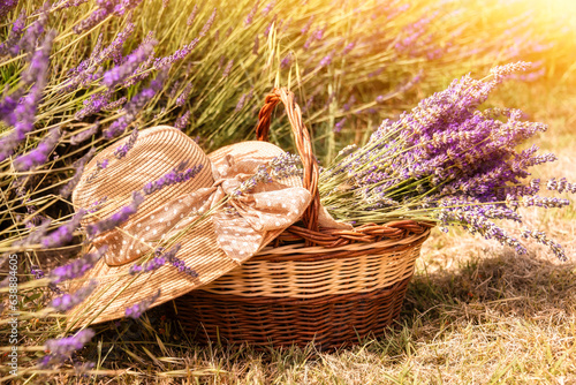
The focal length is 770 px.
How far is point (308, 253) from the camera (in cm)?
107.6
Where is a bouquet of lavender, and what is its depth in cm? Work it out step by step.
Pixel: (446, 166)
Edge pixels: (321, 178), (554, 157)
Size in the image = √((554 − 321)² + (178 − 157)²) = 234 px
Physical size ≈ 35.6 cm
Distance from the camera = focal length × physical size / size in the image = 770 × 35.6 / 234 = 117.1 cm
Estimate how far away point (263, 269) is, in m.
1.090
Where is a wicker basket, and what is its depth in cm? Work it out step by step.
Pixel: (308, 273)
Edge pixels: (197, 338), (432, 225)
Size in the image = √((432 − 197)² + (338 − 225)²) = 261 px
Physical size ≈ 38.2 cm
Distance from the camera = focal length × physical size / size in the image = 770 × 38.2 / 261 = 112.7 cm
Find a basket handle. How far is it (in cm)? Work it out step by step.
Pixel: (300, 146)
Edge pixels: (274, 89), (317, 229)
Size in the image = √((317 − 274)² + (229 − 89)²) = 146 px
Physical size ≈ 20.8 cm
Distance from the camera = focal length × physical size / size in the image = 770 × 20.8 / 146 = 109.7 cm
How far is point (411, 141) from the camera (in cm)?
119.7
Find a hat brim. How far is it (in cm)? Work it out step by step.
Pixel: (167, 274)
Edge pixels: (70, 327), (282, 152)
Size in the image = √((282 − 70)² + (327 − 152)²) = 275 px
Physical size ≈ 38.0 cm
Distance from the camera = focal length × physical size / size in the image = 770 × 38.0 / 275 = 106.4 cm
